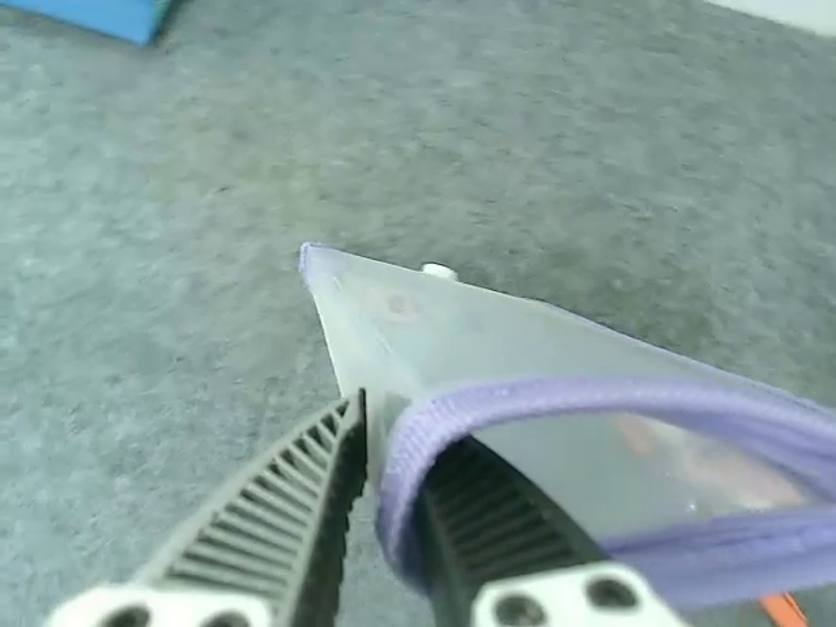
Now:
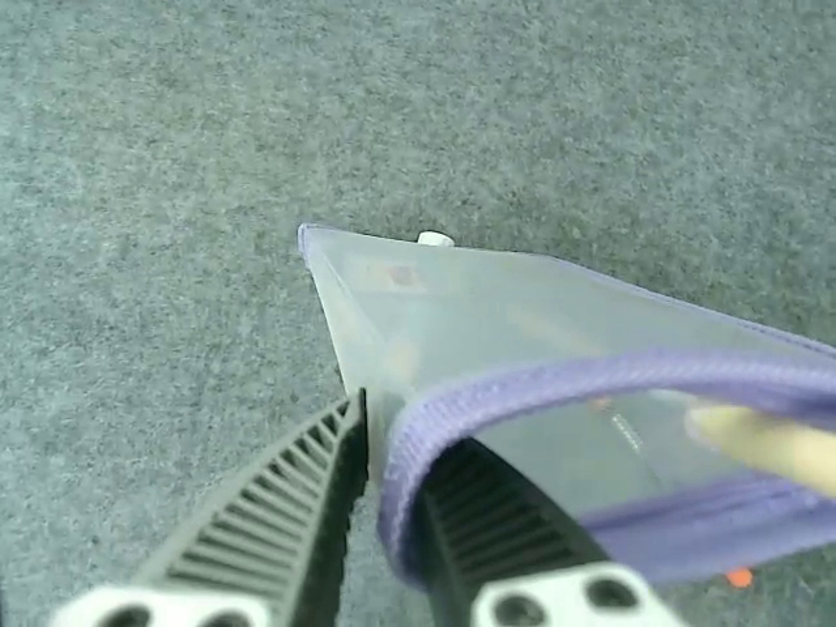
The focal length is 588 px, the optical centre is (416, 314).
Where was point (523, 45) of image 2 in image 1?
[567, 106]
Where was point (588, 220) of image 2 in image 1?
[629, 271]
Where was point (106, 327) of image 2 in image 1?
[174, 358]
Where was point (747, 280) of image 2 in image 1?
[789, 333]
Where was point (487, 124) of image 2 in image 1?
[533, 178]
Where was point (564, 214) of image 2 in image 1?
[605, 265]
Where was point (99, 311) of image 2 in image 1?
[169, 343]
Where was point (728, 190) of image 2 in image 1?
[766, 244]
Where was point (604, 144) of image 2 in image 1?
[645, 199]
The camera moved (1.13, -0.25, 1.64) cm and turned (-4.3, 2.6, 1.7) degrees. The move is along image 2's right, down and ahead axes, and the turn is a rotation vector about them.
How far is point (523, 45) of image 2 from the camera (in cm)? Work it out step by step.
Same point in image 1: (567, 106)
Lens distortion: small
With the camera's turn undone = (567, 106) rotated by (4.3, -2.6, -1.7) degrees = (536, 53)
Disparity in x = 536 − 523 = 13 px
Pixels from centre = 536 − 416 = 120 px
Depth = (focal length × move right − pixels from centre × move ahead) / disparity = (588 × 1.13 − 120 × 1.64) / 13 = (664.44 − 196.8) / 13 = 467.64 / 13 = 36.0 cm
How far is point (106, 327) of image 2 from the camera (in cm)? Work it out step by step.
Same point in image 1: (174, 358)
Lens distortion: small
With the camera's turn undone = (174, 358) rotated by (4.3, -2.6, -1.7) degrees = (144, 322)
Disparity in x = 144 − 106 = 38 px
Pixels from centre = 144 − 416 = -272 px
Depth = (focal length × move right − pixels from centre × move ahead) / disparity = (588 × 1.13 − (-272) × 1.64) / 38 = (664.44 − (-446.08)) / 38 = 1110.52 / 38 = 29.2 cm
